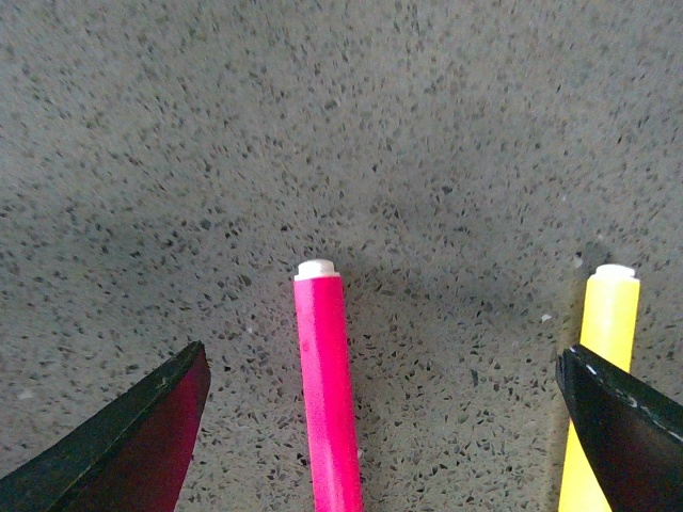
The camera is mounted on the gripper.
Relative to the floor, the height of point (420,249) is 0.0 cm.
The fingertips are 3.7 cm off the floor.
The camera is 13.8 cm above the floor.
